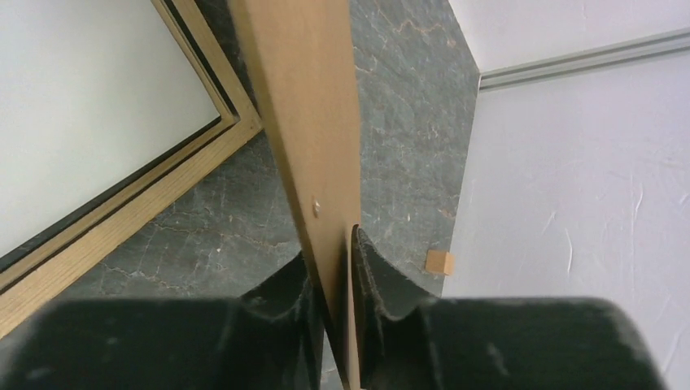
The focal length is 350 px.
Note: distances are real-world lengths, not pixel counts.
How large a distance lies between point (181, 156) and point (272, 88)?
0.601ft

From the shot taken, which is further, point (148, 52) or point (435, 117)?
point (435, 117)

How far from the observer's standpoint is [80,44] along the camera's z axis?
188 mm

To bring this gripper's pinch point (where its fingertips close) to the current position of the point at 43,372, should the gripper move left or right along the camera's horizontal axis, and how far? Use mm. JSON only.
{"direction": "left", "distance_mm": 24}

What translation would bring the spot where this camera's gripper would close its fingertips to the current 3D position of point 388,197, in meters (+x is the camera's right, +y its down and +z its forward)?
(0.057, -0.015, 0.279)

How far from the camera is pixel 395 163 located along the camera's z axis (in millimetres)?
440

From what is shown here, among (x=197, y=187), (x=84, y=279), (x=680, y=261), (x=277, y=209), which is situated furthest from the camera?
(x=680, y=261)

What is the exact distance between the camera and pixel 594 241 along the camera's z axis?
0.50 metres

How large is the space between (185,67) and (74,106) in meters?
0.07

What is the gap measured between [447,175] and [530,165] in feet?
0.52

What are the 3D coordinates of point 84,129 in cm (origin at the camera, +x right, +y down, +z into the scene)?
(-14.0, -3.6, 18.9)

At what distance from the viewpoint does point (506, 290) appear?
53.5cm

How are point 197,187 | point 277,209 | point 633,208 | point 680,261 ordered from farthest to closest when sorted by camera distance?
1. point 633,208
2. point 680,261
3. point 277,209
4. point 197,187

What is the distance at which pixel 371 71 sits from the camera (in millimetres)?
402

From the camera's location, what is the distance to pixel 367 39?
396 mm

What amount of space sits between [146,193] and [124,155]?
2.9 cm

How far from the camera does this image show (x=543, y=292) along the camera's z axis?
1.654 feet

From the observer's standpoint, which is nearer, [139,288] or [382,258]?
[382,258]

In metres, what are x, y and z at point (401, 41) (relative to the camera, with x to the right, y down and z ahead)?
(0.075, -0.201, 0.453)

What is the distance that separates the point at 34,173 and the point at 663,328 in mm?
611

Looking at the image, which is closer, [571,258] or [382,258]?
[382,258]

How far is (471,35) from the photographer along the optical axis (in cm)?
64.3

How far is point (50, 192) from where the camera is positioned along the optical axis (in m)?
0.18

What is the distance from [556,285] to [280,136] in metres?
0.55

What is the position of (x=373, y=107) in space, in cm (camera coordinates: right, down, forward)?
(3.5, -10.2, 40.5)

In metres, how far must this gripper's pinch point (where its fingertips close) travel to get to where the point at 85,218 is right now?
0.14

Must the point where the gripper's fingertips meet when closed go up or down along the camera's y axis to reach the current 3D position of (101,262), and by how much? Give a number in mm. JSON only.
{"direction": "down", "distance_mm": 21}
